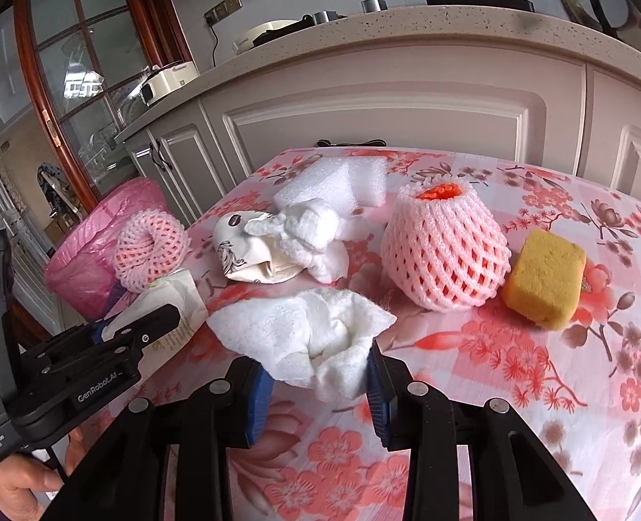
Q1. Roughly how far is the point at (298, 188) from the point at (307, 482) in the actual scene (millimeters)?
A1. 209

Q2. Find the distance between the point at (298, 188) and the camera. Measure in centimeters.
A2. 22

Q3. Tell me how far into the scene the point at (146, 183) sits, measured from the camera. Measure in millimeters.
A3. 371

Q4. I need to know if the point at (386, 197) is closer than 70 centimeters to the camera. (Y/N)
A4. Y

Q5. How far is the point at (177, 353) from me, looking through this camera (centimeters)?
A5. 19

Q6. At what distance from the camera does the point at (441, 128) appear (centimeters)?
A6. 33

